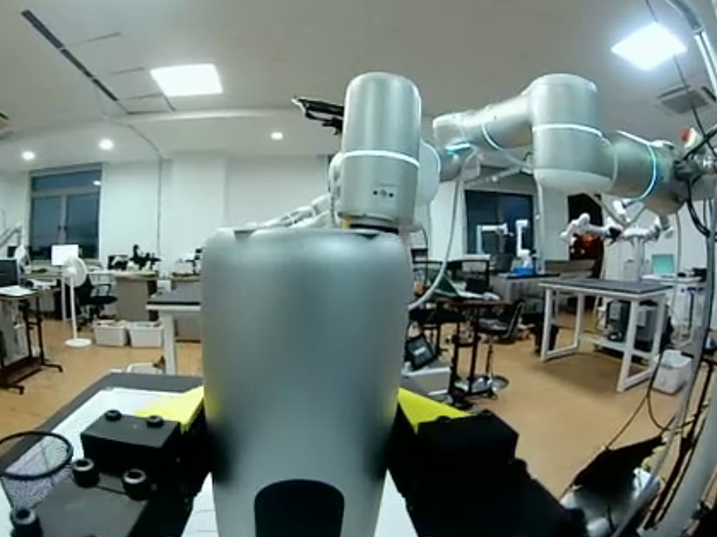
### Give me the depth of the probe seen at (307, 443).
I'd estimate 0.08 m.

### Give me the depth of the spot at pixel (440, 72).
I'd estimate 2.93 m.

### Give me the depth of the spot at pixel (505, 130).
I'd estimate 0.61 m.

